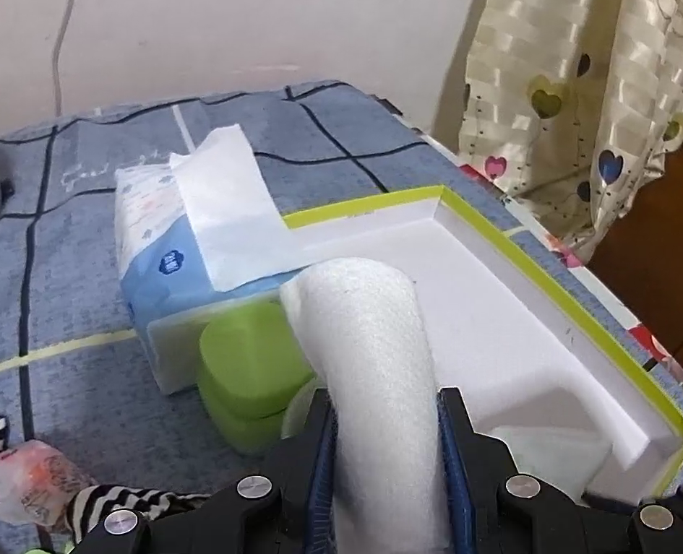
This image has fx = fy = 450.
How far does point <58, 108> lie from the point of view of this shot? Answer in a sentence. The depth is 52.9 cm.
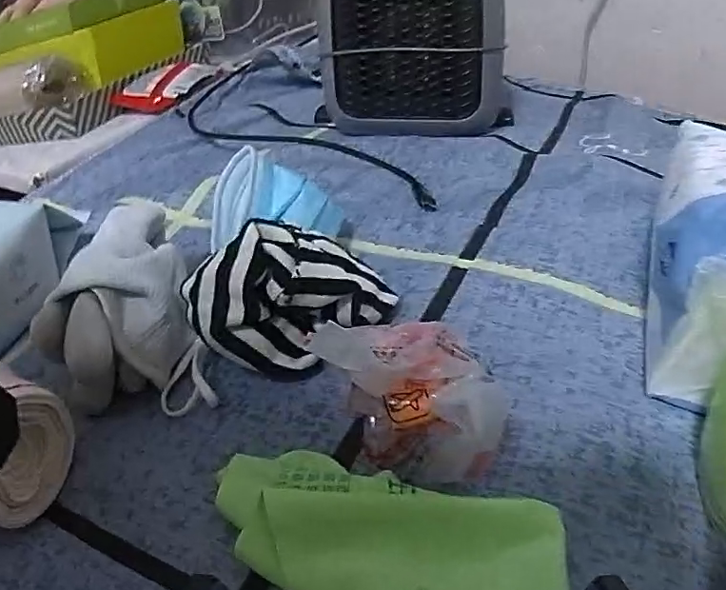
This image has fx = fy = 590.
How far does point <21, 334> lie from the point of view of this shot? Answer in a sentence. The depth is 23.7 cm.
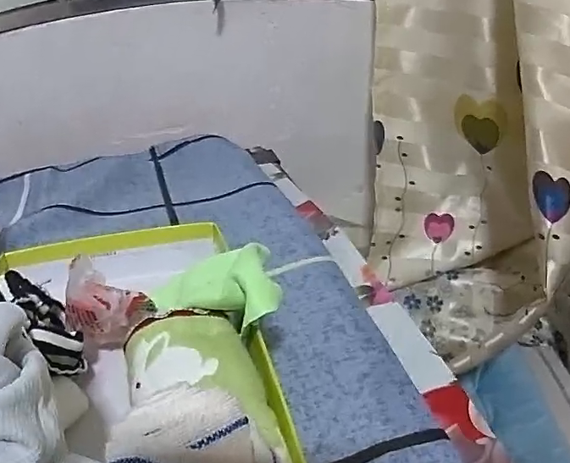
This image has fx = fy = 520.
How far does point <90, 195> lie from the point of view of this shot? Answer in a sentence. The depth is 48.5 cm.
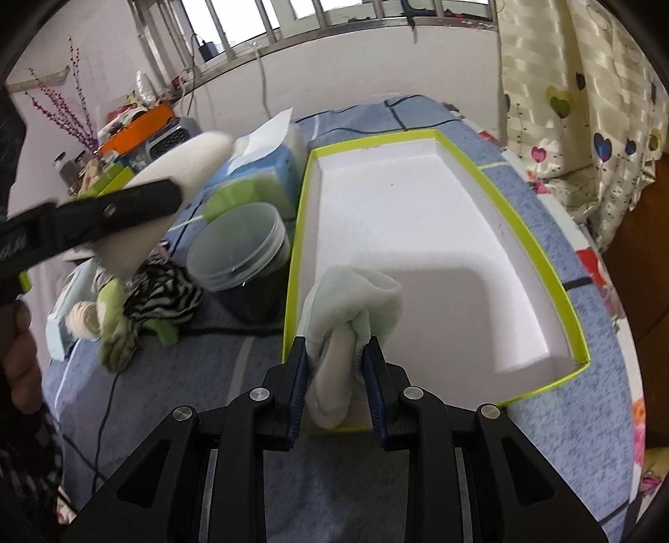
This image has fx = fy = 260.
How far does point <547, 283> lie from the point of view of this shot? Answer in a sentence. The depth is 11.1 cm.
